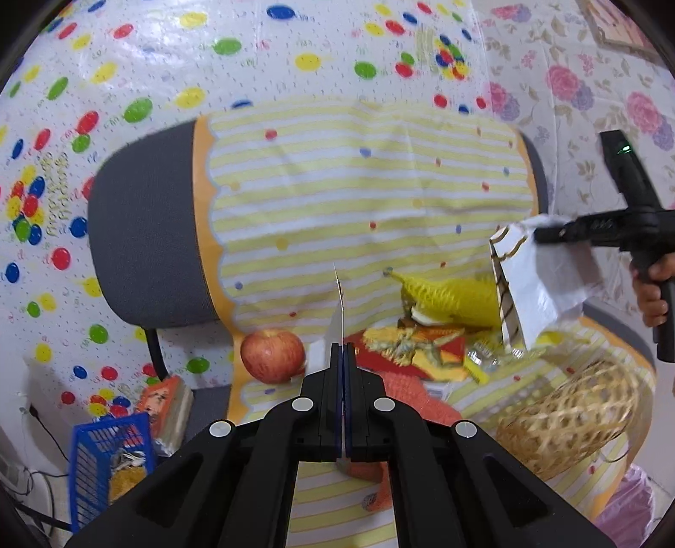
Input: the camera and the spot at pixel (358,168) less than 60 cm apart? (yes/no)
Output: Yes.
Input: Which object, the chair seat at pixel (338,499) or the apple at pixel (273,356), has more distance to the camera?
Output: apple
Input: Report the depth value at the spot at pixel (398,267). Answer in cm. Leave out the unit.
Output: 35.3
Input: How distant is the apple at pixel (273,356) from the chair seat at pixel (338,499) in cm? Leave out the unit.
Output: 17.9
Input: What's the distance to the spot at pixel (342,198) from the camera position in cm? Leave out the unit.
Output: 30.4
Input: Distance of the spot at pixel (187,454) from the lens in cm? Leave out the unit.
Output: 4.9
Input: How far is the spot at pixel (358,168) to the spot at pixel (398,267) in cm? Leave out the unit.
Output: 14.1
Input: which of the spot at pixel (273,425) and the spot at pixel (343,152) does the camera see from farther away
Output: spot at pixel (343,152)
